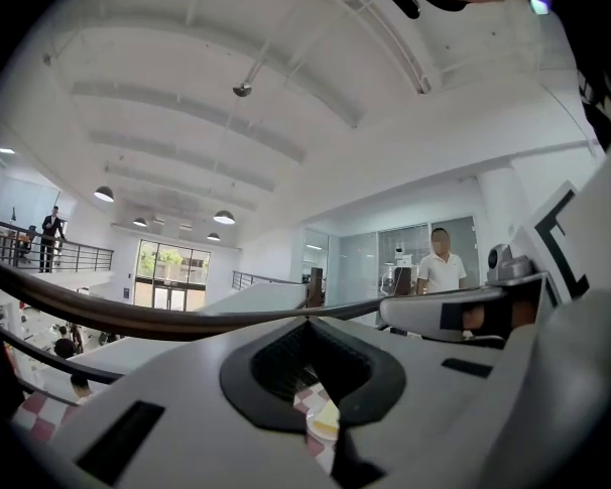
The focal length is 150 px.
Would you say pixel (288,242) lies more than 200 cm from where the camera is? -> Yes.
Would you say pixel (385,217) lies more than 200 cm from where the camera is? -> Yes.
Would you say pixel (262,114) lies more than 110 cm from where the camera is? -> Yes.
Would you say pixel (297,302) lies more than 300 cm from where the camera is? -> No.
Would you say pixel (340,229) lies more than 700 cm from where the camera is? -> No.
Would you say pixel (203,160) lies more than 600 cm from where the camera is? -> No.
